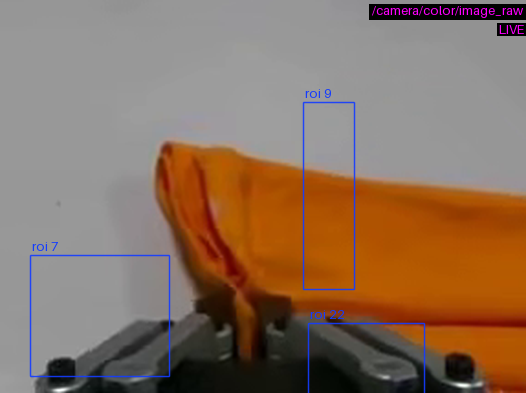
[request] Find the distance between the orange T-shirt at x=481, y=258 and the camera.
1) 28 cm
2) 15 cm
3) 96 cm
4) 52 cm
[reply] 1
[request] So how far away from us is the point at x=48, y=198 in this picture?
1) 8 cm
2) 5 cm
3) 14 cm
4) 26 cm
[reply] 4
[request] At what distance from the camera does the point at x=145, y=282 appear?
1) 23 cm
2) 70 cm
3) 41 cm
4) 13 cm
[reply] 1
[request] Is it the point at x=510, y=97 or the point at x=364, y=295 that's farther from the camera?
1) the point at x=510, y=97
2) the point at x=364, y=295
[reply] 1
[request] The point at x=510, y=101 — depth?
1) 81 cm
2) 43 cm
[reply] 2
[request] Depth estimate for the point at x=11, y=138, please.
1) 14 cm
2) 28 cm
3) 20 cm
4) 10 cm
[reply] 2
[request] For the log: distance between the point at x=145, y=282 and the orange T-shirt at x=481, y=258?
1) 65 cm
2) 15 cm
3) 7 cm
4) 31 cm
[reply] 2
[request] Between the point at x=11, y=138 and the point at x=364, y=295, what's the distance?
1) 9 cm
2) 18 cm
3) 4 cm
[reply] 2
